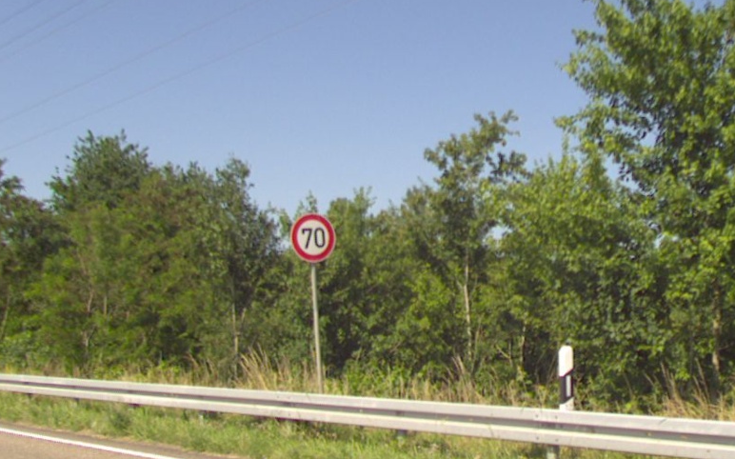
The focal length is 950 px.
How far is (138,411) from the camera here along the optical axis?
14.2m

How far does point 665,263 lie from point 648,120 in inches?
91.8

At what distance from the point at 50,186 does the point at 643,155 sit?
39538 mm

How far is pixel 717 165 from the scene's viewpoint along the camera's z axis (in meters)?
11.6

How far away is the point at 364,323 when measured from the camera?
2312 cm

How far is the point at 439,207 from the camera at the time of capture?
17.3 metres

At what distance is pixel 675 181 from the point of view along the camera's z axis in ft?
41.9

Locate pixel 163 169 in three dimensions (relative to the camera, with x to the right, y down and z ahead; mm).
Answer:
(-10221, -2877, 49084)

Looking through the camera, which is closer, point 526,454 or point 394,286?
point 526,454

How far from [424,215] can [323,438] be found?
24.9 feet

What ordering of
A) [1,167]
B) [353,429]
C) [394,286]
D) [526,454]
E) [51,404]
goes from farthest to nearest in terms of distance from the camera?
1. [1,167]
2. [394,286]
3. [51,404]
4. [353,429]
5. [526,454]

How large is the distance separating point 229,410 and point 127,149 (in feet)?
128

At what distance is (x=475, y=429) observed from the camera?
8.82m

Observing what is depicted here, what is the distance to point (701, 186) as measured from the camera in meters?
12.6

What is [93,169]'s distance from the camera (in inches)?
1763

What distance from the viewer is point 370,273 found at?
23973 millimetres

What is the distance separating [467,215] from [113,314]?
20656 millimetres

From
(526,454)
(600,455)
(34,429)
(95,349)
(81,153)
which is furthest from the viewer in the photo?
(81,153)

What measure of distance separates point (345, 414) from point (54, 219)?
34.7 metres

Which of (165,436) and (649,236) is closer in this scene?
(649,236)

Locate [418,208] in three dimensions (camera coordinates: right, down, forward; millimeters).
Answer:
(984, -388, 18040)

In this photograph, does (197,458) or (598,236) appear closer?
(197,458)

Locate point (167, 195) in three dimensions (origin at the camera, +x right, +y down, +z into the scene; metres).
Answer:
(-8.65, -1.34, 42.15)
